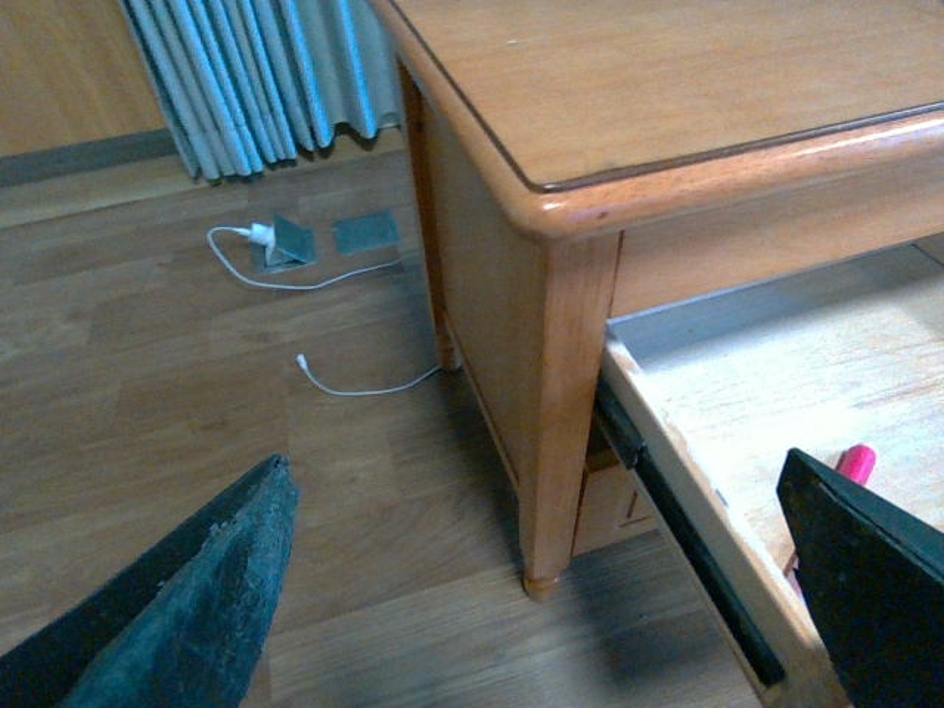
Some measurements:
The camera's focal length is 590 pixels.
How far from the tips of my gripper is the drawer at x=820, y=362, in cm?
Looks like 41.5 centimeters.
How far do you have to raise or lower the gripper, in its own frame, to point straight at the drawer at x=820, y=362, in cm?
It's 14.7 centimeters down.
